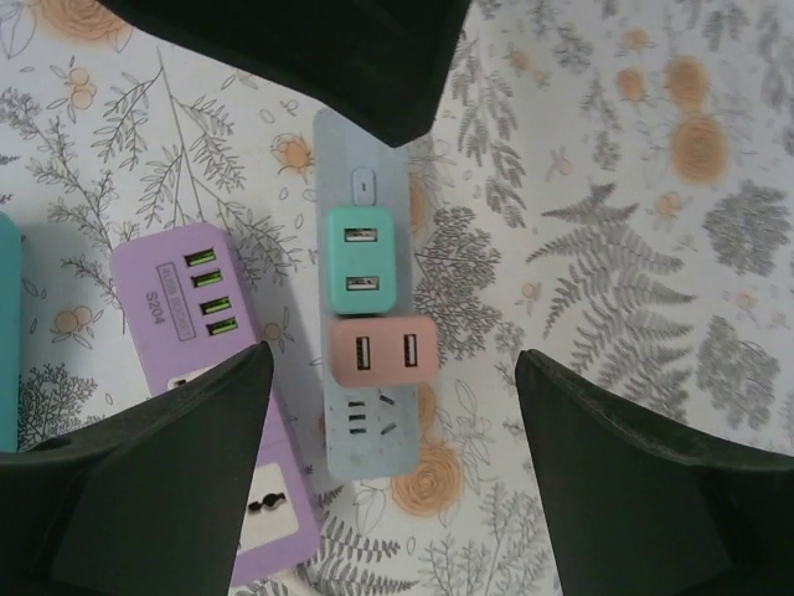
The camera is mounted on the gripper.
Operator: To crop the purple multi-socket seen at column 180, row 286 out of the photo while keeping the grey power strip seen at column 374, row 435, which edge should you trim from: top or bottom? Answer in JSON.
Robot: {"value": "top"}
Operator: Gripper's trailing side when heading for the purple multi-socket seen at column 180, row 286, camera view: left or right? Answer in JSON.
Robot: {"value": "right"}
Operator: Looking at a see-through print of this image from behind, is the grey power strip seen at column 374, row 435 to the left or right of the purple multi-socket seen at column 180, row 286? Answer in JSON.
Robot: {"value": "left"}
